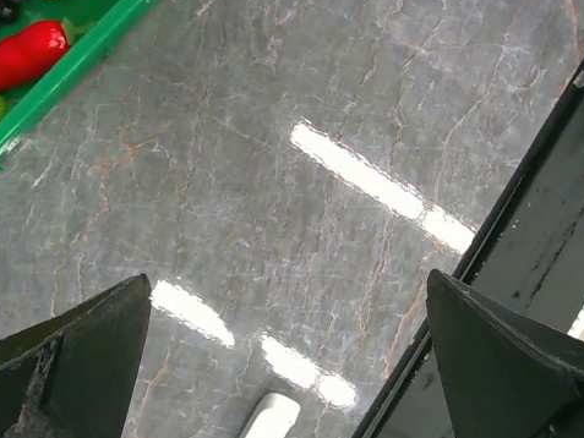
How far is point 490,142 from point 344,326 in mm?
216

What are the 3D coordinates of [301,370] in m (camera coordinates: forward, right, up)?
(0.423, 0.009, -0.134)

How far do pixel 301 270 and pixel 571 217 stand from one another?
26.7 cm

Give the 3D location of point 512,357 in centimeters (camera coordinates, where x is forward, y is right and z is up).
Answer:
(8.9, 4.1, -2.6)

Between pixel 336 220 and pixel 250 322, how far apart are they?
0.378 feet

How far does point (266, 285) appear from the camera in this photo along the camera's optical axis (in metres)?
0.41

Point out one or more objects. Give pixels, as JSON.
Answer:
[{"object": "green tray", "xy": [77, 72]}]

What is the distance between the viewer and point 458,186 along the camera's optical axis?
439 mm

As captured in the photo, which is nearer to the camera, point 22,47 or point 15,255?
point 22,47

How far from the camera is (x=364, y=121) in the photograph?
0.42m

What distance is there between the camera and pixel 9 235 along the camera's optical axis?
379 millimetres

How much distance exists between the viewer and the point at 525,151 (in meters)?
0.45

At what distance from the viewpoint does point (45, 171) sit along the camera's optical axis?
381 mm

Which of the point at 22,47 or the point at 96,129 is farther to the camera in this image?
the point at 96,129

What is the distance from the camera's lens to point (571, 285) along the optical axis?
461mm

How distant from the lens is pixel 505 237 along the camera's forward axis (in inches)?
17.69

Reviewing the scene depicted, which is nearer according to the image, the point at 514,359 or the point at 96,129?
the point at 514,359

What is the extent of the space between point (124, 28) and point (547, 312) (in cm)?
45.4
